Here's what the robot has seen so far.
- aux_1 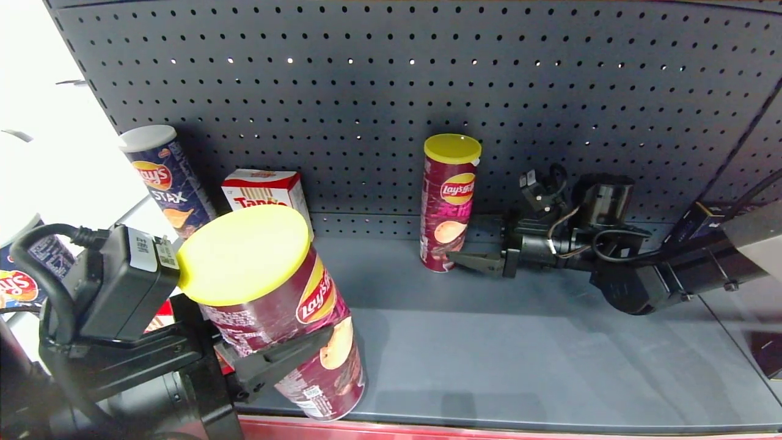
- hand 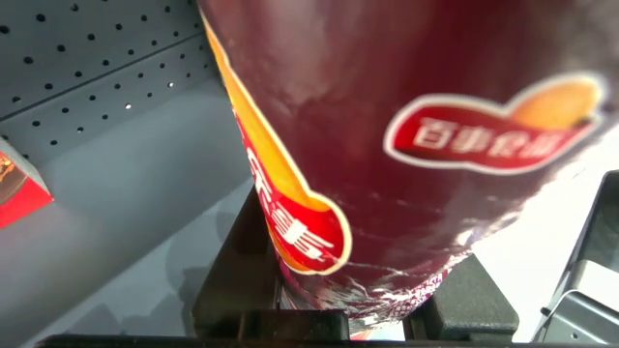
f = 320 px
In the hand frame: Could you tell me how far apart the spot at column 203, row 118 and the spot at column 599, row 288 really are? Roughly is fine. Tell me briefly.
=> Somewhere around 49 cm.
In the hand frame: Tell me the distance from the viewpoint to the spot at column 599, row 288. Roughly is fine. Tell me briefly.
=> Roughly 37 cm from the viewpoint.
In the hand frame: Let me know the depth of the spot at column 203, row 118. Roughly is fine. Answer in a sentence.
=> It's roughly 33 cm from the lens.
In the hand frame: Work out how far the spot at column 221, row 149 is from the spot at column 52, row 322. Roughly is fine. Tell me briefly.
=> Around 18 cm.
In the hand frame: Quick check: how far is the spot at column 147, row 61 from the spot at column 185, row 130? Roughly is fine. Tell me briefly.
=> About 8 cm, straight-line.
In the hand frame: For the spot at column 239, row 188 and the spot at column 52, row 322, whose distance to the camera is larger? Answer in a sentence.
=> That would be the spot at column 239, row 188.
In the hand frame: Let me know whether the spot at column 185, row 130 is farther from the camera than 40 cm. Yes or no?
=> No
